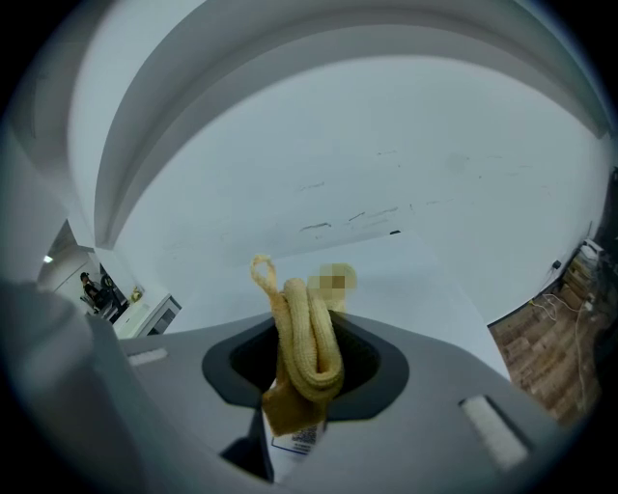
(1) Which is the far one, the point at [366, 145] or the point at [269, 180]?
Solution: point at [269, 180]
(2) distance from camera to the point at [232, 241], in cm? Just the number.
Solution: 44.0
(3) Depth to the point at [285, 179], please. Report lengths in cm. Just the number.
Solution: 32.2
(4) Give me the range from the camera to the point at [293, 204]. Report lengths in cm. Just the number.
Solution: 34.9
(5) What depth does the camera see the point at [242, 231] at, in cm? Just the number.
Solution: 41.3
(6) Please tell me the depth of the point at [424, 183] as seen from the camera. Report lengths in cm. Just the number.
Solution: 26.9
